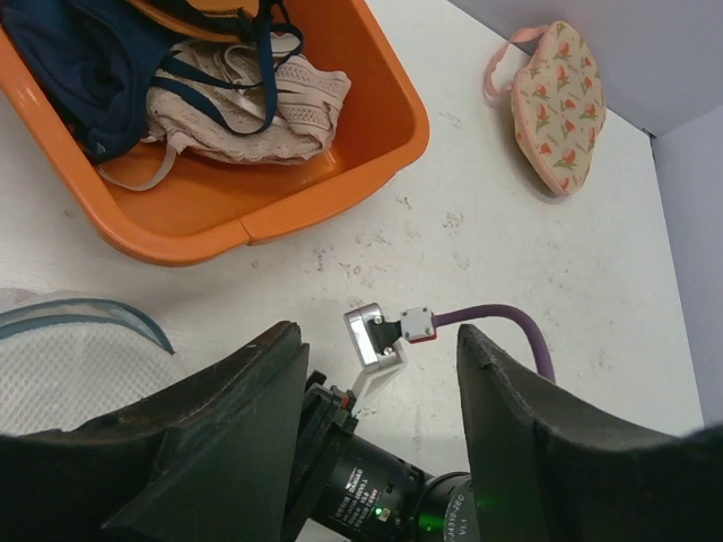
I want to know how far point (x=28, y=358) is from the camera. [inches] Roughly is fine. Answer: 11 inches.
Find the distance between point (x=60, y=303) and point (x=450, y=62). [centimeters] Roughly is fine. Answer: 54 centimeters.
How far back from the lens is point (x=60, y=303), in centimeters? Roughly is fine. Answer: 30 centimeters.
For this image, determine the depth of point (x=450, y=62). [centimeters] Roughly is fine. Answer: 64 centimeters.
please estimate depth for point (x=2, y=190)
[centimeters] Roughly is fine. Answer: 34 centimeters.
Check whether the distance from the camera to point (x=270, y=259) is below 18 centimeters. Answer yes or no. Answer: No.
